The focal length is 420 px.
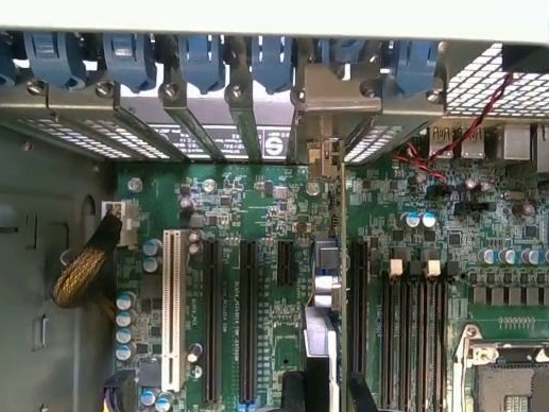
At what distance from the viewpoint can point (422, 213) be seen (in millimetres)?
232

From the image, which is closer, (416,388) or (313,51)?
(313,51)

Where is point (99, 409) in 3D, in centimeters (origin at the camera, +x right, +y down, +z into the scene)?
(-9.6, 11.2, 22.6)

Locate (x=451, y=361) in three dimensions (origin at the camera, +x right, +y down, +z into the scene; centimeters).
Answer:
(10.2, 9.0, 23.2)

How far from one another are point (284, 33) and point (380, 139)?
8.6cm

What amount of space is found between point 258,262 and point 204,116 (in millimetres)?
111

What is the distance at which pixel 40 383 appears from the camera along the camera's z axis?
175mm

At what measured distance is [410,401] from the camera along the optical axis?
23.1cm

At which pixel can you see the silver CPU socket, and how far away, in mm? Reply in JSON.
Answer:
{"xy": [520, 395], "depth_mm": 231}

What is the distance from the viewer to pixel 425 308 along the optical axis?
23.1 cm

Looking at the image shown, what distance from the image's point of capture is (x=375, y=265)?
23.6 centimetres

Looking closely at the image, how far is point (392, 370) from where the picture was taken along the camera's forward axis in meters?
0.231

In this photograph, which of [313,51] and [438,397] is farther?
[438,397]

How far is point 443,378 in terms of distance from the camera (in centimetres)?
23.0

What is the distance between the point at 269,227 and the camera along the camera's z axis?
23.8cm

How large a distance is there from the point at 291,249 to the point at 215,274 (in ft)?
0.146

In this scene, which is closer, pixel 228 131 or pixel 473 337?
pixel 228 131

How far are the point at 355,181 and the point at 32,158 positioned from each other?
0.159 meters

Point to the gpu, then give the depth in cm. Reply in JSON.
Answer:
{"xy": [320, 352], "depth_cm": 12.0}
